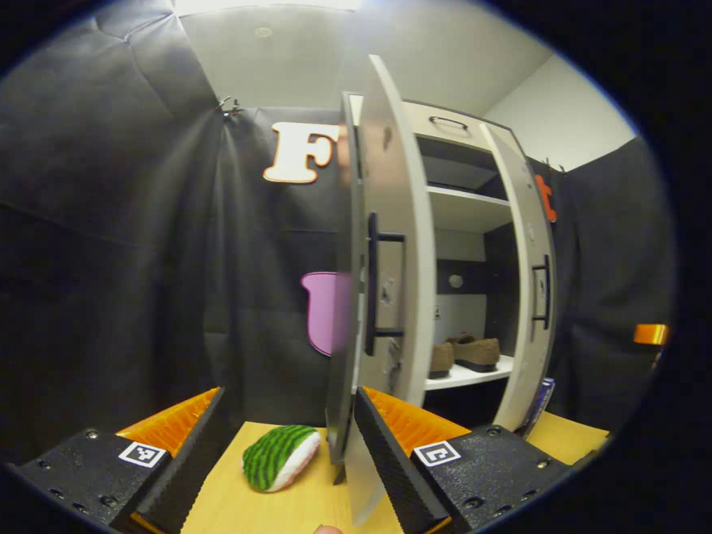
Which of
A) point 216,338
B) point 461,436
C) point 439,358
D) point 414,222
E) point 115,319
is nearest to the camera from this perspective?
point 461,436

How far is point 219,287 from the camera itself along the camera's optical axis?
66.3cm

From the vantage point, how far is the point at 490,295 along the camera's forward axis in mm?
759

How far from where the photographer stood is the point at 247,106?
80.7 cm

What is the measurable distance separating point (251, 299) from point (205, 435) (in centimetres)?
69.7

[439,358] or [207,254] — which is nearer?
[439,358]

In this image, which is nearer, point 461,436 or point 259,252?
point 461,436

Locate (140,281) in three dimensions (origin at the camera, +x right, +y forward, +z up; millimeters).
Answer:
(-373, 336, -25)

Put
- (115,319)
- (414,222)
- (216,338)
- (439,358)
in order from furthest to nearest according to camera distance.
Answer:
(216,338), (439,358), (115,319), (414,222)

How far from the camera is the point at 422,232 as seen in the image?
0.209 m

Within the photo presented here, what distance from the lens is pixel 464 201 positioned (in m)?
0.557

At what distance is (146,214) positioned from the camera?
35.4 centimetres

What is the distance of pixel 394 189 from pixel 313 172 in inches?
24.30

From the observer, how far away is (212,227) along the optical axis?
26.83 inches

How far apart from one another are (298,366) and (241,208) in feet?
1.973

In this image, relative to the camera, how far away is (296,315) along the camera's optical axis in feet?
2.450

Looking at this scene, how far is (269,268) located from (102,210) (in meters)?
0.531

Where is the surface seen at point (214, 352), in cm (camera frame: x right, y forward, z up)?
(-38.9, 61.3, -28.1)

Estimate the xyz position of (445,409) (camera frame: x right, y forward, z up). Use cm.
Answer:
(30.8, 65.1, -47.7)

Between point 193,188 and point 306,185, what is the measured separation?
35.9 centimetres

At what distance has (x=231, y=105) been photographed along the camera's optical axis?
789 mm

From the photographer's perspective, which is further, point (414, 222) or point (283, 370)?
point (283, 370)

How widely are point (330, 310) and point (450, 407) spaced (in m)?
0.525
